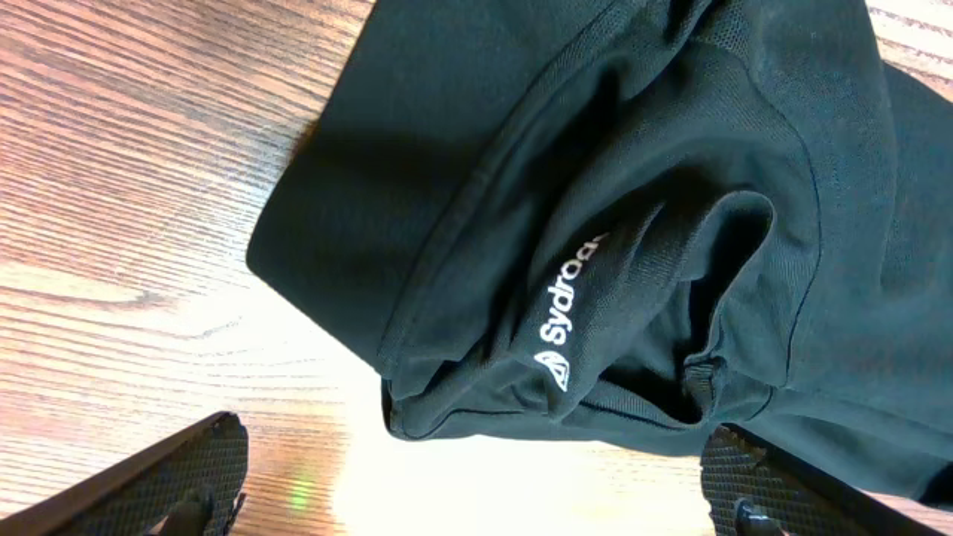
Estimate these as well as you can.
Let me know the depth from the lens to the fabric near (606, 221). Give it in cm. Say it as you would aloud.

fifteen centimetres

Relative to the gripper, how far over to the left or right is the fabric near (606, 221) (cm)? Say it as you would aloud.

right: four centimetres

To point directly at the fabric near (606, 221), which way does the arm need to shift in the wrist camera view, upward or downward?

up

